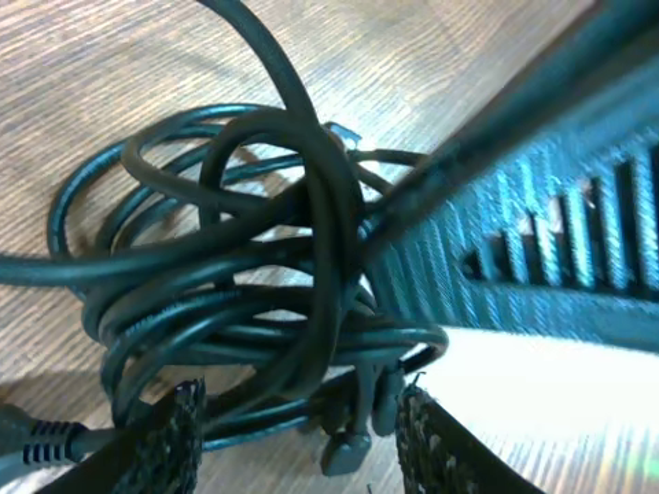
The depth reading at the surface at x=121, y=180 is 16 centimeters.
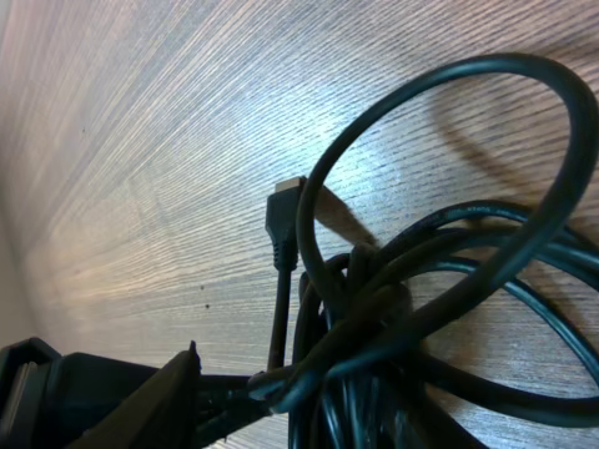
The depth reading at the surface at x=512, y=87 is 13 centimeters.
